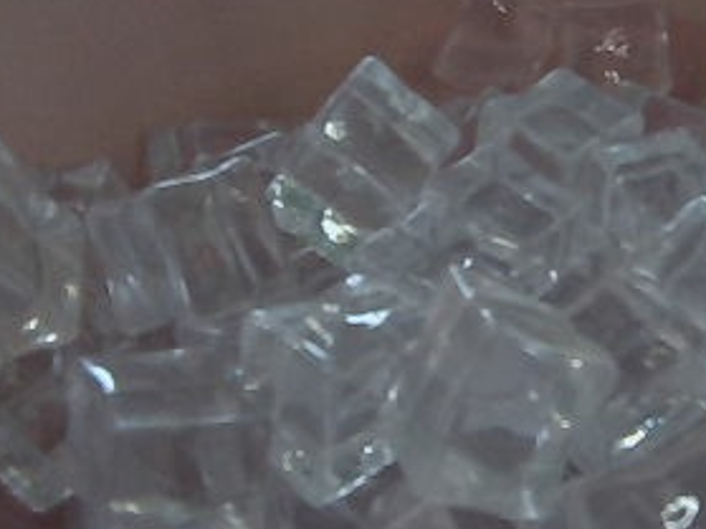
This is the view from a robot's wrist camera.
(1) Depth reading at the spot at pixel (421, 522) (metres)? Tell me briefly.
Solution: 0.142 m, roughly.
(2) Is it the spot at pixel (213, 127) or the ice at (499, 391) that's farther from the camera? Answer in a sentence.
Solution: The spot at pixel (213, 127) is deeper.
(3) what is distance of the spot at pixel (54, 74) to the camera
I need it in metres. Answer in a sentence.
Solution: The depth is 0.212 m.
